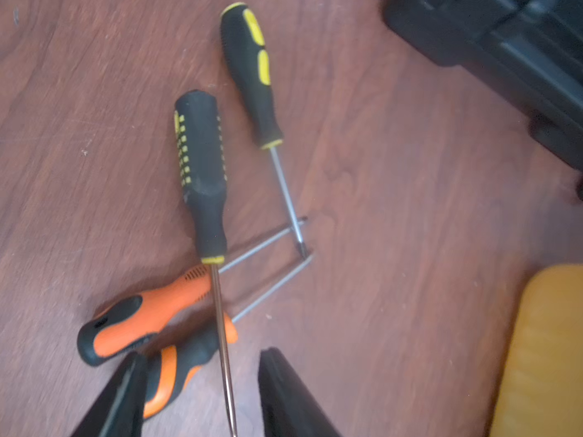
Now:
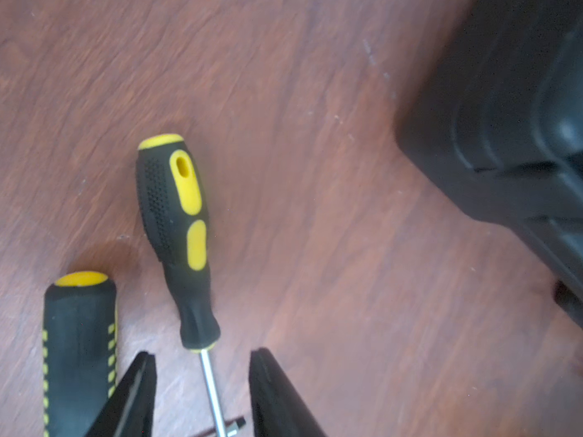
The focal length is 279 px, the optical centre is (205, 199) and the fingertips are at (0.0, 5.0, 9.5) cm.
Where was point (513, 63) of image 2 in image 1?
out of view
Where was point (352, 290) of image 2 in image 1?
[370, 124]
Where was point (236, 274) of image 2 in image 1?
[287, 111]
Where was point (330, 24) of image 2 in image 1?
out of view
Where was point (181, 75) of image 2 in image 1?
out of view
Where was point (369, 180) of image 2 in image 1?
[369, 47]
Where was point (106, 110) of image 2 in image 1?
[194, 7]
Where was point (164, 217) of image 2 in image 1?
[243, 48]
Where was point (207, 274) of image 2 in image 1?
[271, 93]
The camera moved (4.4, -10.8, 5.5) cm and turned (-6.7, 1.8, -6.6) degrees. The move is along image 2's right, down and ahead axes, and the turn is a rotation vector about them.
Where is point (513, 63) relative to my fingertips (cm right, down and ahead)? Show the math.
Match in image 1: out of view, so can't triangulate
Depth ≈ 10.2 cm
Right of the camera ≈ 11.3 cm
Down from the camera ≈ -4.7 cm
Offset = (right, down, depth) - fingertips = (11.3, -4.7, 10.2) - (0.0, 5.0, 9.5) = (11.3, -9.7, 0.7) cm
Between the fingers? no
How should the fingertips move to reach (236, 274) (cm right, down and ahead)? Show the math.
Match in image 1: (287, 111)
Lens distortion: small
With the camera's turn undone = (287, 111) rotated by (6.7, -1.8, 6.6) degrees = (293, 85)
Shift in y = 85 - 274 = -189 px
Pixels from centre = 85 - 199 = -114 px
Depth = (focal length * move down - pixels from centre * move ahead) / shift = (279 * (-10.8) - (-114) * 5.5) / (-189) = (-3013.2 - (-627)) / (-189) = -2386.2 / (-189) = 12.6 cm
Right of the camera ≈ 1.4 cm
Down from the camera ≈ 3.2 cm
Offset = (right, down, depth) - fingertips = (1.4, 3.2, 12.6) - (0.0, 5.0, 9.5) = (1.4, -1.8, 3.1) cm
Between the fingers? no
